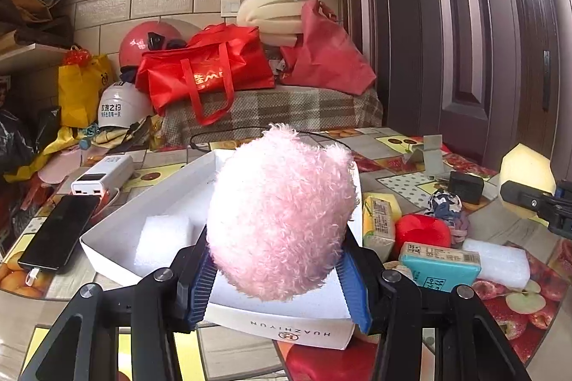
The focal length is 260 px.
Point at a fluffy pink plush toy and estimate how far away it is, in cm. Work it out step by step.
Pixel: (284, 195)
Edge pixels: (213, 192), (344, 235)
Apparent size = sqrt((344 - 213)**2 + (235 - 192)**2) = 138 px
Physical size ~ 5.2 cm
Depth = focal length * physical size / apparent size = 260 * 5.2 / 138 = 9.8 cm
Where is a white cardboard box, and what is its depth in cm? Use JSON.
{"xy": [270, 319], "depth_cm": 14.3}
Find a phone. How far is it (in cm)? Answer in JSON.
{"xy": [59, 239], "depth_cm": 21.8}
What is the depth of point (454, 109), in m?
0.751
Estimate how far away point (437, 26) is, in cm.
73.7
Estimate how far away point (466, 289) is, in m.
0.062
